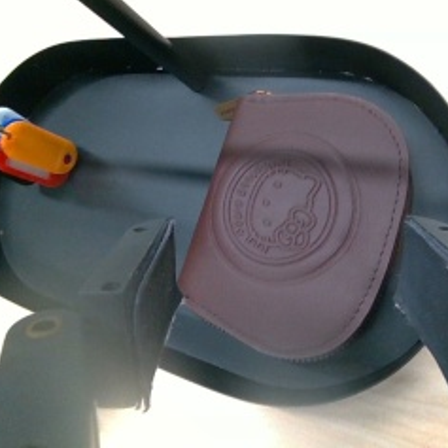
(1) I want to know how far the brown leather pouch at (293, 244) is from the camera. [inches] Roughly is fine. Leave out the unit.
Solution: 6
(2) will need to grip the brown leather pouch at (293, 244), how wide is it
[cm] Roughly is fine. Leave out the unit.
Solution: 8
